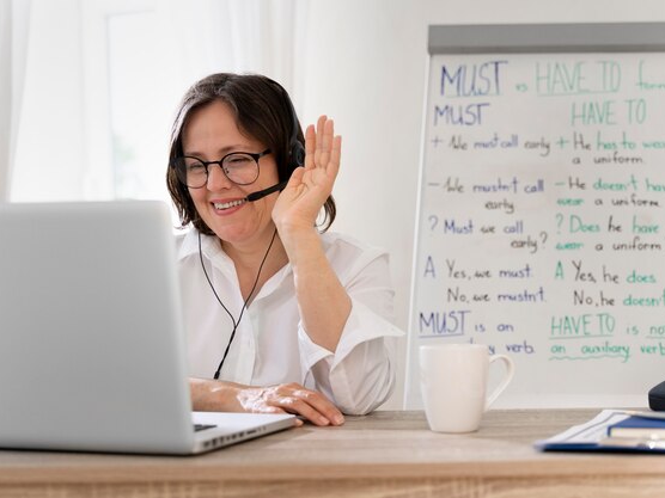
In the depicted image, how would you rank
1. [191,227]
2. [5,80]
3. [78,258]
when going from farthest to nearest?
[5,80] → [191,227] → [78,258]

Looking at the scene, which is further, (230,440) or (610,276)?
(610,276)

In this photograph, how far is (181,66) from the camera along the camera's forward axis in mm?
2908

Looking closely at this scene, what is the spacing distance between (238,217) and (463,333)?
1039 mm

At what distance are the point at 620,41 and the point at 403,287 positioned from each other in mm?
943

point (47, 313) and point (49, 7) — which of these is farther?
point (49, 7)

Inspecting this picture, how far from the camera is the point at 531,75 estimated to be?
8.77 ft

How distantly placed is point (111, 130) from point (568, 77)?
58.5 inches

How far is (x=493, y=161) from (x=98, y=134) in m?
1.31

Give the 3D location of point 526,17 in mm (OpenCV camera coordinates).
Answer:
(584, -697, 2845)

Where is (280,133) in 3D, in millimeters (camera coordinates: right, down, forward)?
(-100, -224, 1823)

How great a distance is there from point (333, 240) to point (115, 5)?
66.9 inches

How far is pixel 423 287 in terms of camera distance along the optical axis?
2.63 metres

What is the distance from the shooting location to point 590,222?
2.65 m

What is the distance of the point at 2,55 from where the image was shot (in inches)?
102

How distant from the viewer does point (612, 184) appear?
2.66 meters

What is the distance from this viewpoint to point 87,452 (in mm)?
955

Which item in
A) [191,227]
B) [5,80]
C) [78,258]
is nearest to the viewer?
[78,258]

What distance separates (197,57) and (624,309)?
143 cm

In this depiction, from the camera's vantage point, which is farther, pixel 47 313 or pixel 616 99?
pixel 616 99

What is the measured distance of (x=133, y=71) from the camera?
3.13 m

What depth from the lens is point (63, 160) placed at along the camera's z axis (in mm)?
3007

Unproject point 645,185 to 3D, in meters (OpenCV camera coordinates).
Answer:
(0.88, -0.18, 2.65)
